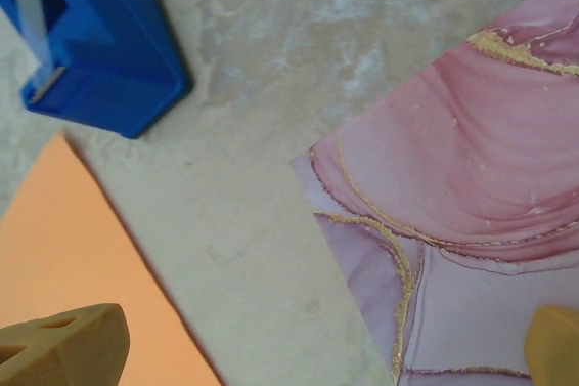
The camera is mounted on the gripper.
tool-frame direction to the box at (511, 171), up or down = up
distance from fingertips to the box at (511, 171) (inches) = 2.4
